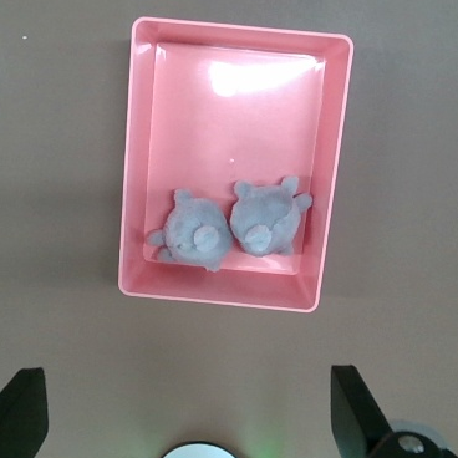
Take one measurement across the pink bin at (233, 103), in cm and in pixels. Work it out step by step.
Actual size ≈ 32.3 cm
Edge pixels: (218, 303), (243, 26)
Size in the image = √((243 - 218)² + (303 - 26)²) = 278 px
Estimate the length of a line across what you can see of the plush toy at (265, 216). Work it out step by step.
Actual size ≈ 8.8 cm
Edge pixels: (230, 218), (300, 215)
Size in the image = √((300 - 230)² + (218 - 215)²) = 70 px
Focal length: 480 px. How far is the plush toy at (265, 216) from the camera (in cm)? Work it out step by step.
Depth = focal length × actual size / size in the image = 480 × 8.8 / 70 = 60.3 cm
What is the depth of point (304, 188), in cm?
64.8
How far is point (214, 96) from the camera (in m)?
0.63
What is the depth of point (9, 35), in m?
0.62
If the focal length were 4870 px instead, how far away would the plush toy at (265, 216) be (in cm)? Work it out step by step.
Depth = focal length × actual size / size in the image = 4870 × 8.8 / 70 = 612.2 cm
